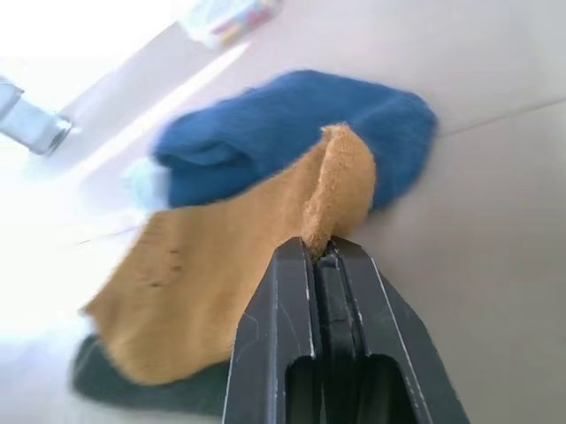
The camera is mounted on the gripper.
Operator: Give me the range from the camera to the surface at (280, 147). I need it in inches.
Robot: I'd estimate 7.2in.
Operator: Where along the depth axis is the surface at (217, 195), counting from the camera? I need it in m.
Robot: The camera is 0.200m from the surface at (217, 195).
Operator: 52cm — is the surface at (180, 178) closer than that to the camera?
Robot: Yep.
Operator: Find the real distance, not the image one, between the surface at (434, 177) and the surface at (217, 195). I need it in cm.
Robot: Just about 11.4cm.
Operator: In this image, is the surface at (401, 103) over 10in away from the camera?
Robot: Nope.
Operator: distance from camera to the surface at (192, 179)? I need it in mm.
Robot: Approximately 205mm.
